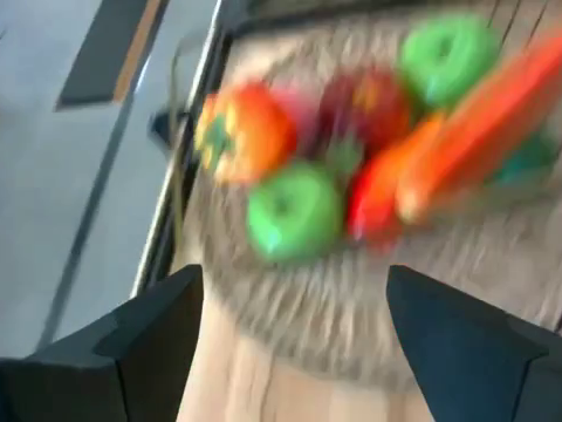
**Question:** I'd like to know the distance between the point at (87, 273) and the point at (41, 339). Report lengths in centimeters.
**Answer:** 30.3 centimeters.

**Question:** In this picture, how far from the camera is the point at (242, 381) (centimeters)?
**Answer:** 32.8 centimeters.

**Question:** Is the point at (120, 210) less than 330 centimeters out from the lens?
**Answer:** Yes.

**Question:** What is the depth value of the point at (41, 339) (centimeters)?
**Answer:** 143.9 centimeters.

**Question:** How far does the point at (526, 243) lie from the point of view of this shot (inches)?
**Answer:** 11.7 inches.

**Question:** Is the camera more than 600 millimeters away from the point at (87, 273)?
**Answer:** Yes.

